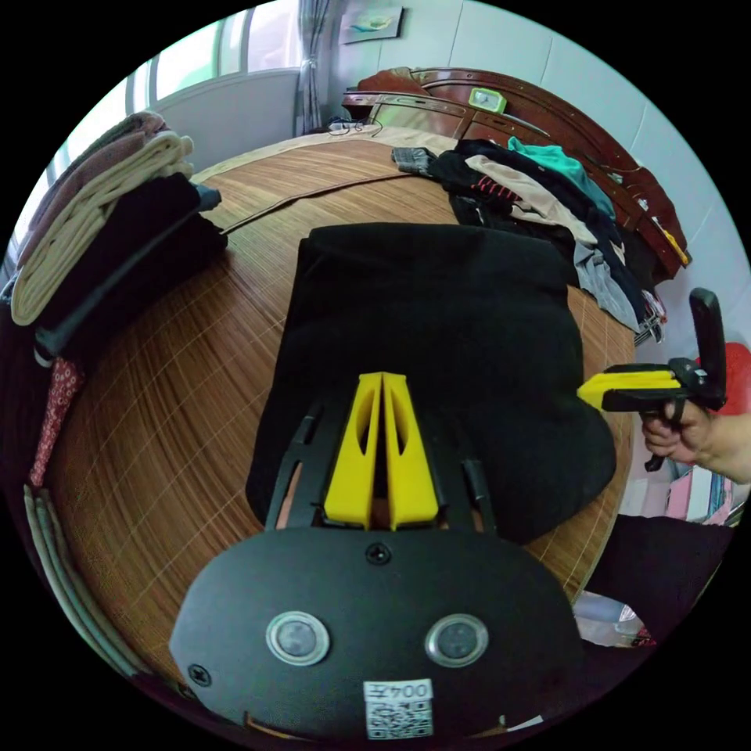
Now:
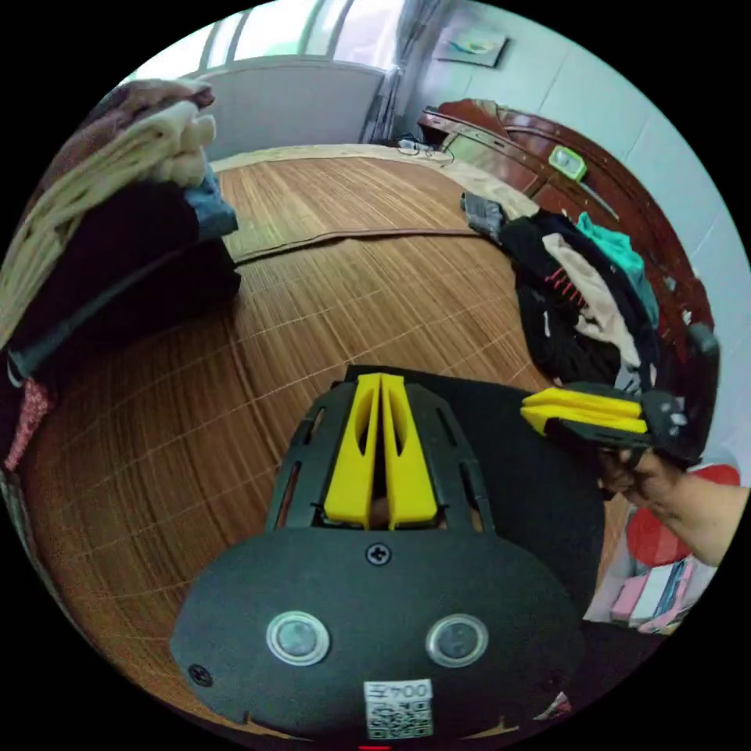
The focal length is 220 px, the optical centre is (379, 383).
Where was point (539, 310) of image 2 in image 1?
[471, 208]
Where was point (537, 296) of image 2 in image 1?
[467, 200]
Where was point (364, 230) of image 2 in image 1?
[311, 191]
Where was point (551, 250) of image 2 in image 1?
[474, 166]
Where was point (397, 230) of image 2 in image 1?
[337, 185]
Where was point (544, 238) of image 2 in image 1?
[467, 160]
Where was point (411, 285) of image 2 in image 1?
[355, 213]
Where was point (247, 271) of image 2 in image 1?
[229, 236]
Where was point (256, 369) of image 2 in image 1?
[250, 280]
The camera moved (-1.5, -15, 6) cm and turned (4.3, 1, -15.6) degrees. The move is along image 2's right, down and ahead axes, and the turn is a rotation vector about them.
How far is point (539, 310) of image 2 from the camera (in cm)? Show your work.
In image 1: (471, 208)
Lens distortion: too large to triangulate
Depth by eye ≈ 34.1 cm
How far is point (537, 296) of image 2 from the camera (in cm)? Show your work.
In image 1: (467, 200)
Lens distortion: too large to triangulate
Depth by eye ≈ 35.1 cm
